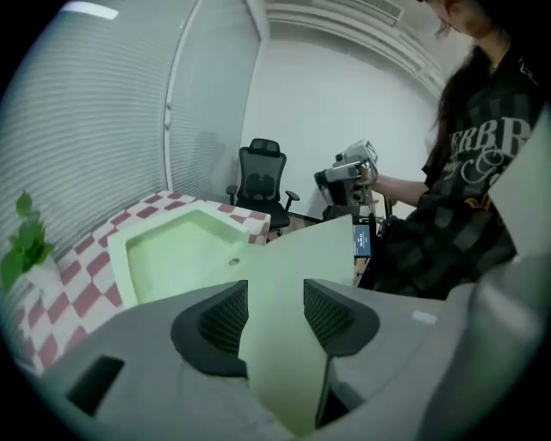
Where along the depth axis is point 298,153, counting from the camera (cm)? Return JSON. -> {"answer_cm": 155.5}
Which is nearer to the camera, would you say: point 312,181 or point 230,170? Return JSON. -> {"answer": "point 230,170"}
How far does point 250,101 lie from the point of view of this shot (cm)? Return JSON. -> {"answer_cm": 119.7}
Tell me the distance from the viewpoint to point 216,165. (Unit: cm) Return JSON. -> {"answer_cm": 109.1}
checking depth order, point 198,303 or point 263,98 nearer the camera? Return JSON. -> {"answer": "point 198,303"}
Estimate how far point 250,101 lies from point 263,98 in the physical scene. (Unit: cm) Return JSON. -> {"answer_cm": 15.4}
